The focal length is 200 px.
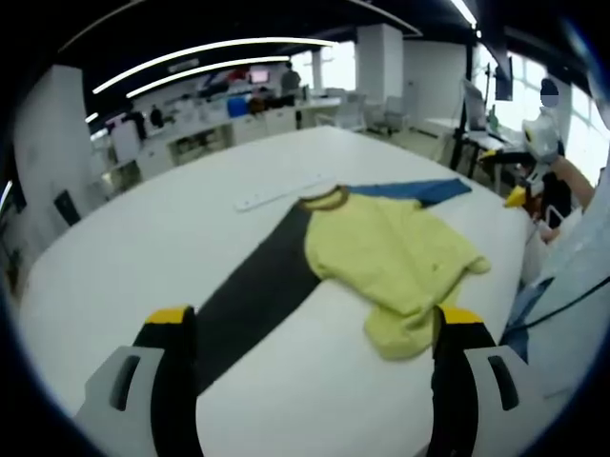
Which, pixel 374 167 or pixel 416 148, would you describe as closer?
pixel 374 167

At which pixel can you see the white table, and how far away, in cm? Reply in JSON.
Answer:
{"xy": [143, 248], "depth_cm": 37.6}

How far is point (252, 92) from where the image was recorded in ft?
14.346

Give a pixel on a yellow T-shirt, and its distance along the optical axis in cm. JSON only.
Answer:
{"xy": [396, 257], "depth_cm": 32.3}

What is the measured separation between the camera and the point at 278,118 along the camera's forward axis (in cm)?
218.8

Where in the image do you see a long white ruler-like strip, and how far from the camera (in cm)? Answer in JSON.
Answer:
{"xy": [282, 193], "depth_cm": 52.8}

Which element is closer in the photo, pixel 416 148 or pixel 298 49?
pixel 416 148

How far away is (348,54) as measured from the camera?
4112mm

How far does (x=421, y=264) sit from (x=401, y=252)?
1.69 inches

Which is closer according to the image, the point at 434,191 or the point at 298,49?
the point at 434,191

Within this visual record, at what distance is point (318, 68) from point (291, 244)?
6.962 metres

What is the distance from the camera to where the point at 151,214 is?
0.493m

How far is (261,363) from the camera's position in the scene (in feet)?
0.683

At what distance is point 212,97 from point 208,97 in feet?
0.397

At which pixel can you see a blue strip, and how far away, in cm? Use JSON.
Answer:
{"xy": [419, 190], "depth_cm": 51.4}

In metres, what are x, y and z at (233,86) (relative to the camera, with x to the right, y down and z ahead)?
(-2.315, -4.045, 4.651)

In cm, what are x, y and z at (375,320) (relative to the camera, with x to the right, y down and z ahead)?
(8.6, 13.4, 24.6)

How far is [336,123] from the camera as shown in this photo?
2.111 metres

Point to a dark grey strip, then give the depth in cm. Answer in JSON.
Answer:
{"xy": [257, 294], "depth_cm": 29.1}

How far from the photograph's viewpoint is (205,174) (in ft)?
2.242

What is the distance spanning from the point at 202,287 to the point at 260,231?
0.546ft

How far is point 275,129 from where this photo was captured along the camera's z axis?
2241mm
